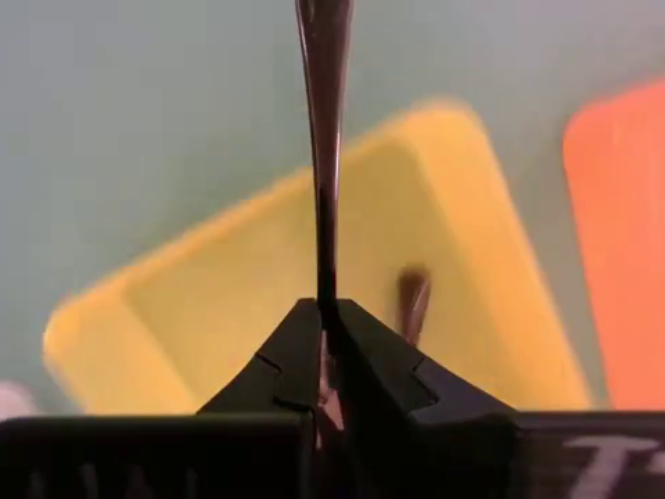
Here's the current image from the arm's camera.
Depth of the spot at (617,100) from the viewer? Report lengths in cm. 24
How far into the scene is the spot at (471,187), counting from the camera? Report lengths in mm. 242
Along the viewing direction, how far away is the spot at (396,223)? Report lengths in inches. 10
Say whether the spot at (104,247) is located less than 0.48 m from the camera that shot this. Yes
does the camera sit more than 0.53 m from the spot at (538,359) No
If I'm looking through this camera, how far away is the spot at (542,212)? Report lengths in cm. 25
